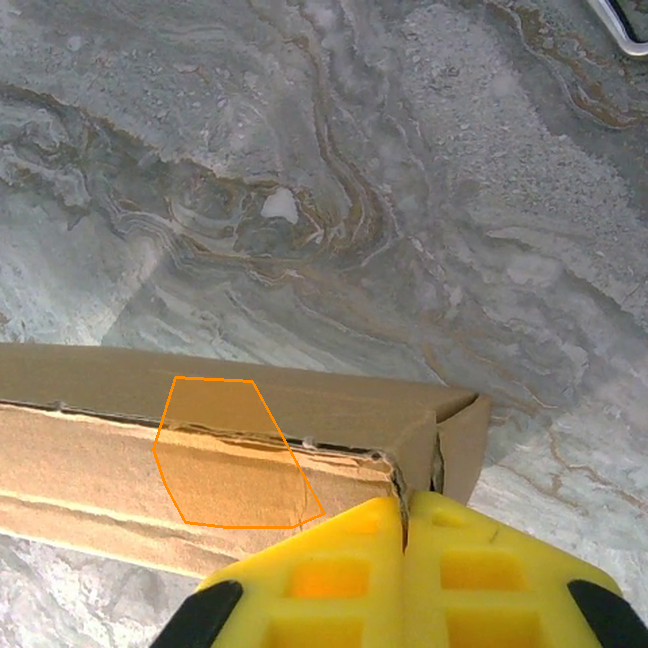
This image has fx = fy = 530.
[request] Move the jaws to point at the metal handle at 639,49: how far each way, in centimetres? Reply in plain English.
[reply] 10.6 cm to the right and 8.4 cm up, then it's aligned.
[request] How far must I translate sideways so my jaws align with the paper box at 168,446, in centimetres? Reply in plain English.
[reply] My estimate is 5.2 cm to the left.
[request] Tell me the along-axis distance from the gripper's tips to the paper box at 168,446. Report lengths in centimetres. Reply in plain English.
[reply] Roughly 2.4 cm.
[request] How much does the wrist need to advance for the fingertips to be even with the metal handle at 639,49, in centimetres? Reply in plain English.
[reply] 19.2 cm or so.
